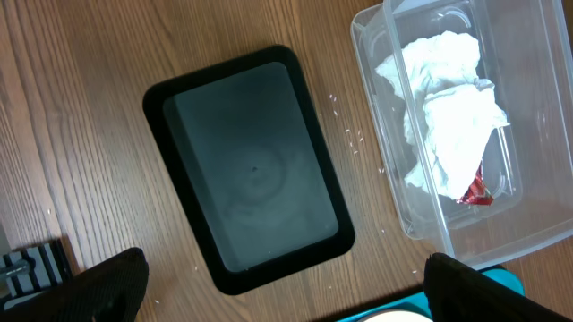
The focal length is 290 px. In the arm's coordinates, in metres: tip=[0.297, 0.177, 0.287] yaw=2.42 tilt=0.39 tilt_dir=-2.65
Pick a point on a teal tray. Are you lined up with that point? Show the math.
Teal tray: pixel (413, 303)
Spot straight below the gripper: (255, 166)
Error right in the picture ~ 0.233 m
Error up in the picture ~ -0.205 m
Picture right, in the arm's axes = (cos(yaw), sin(yaw)) = (cos(2.42), sin(2.42)) = (-0.751, 0.661)
Picture up, in the arm's axes = (-sin(yaw), cos(yaw)) = (-0.661, -0.751)
Move = error right * picture right + error up * picture up = 0.233 * (-0.751, 0.661) + (-0.205) * (-0.661, -0.751) = (-0.039, 0.308) m
Target = tip + move = (0.297, 0.177) + (-0.039, 0.308) = (0.258, 0.485) m
Length of the move = sqrt((-0.039)**2 + 0.308**2) = 0.310 m
Lined up (within 0.02 m)? 0.310 >= 0.02, so no
